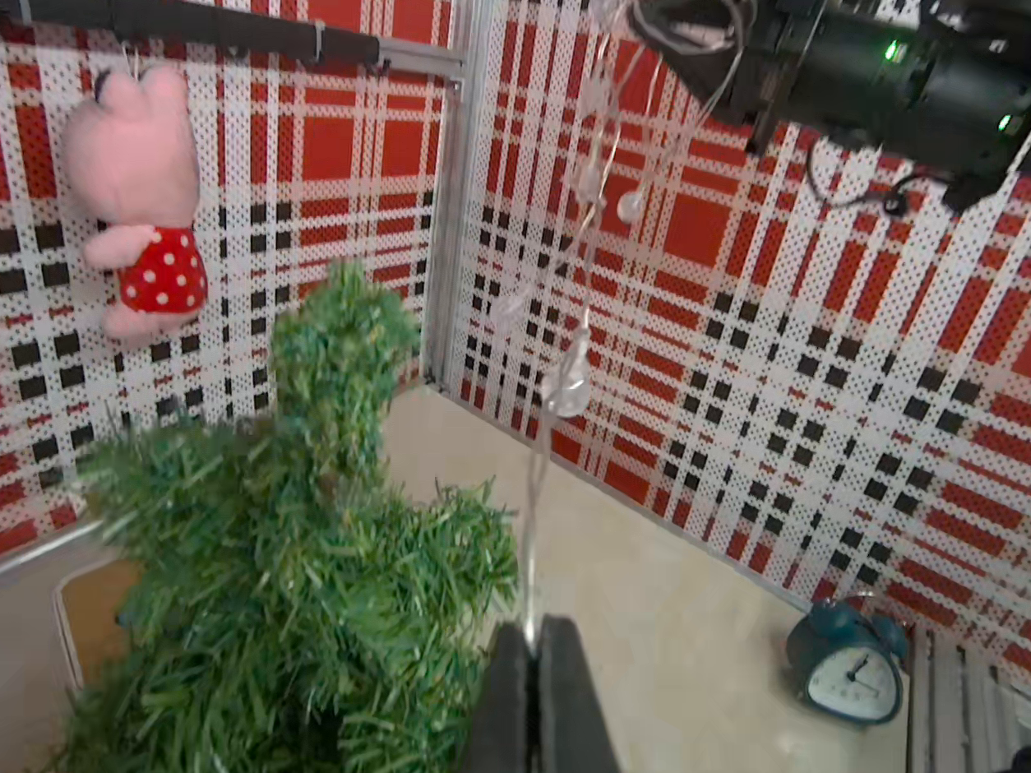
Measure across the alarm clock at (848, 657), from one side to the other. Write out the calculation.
True size ≈ 9.0 cm
Edge pixels: (829, 713), (864, 615)
Size in pixels = √((864 - 829)² + (713 - 615)²) = 104 px
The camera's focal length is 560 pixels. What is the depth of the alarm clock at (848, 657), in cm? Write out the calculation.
Distance from the camera = focal length × true size / size in pixels = 560 × 9.0 / 104 = 48.5 cm
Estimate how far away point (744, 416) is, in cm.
68.8
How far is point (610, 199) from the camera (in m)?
0.714
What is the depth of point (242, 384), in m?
0.703
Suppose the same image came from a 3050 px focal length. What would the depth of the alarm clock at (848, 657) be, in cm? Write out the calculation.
Distance from the camera = focal length × true size / size in pixels = 3050 × 9.0 / 104 = 263.9 cm
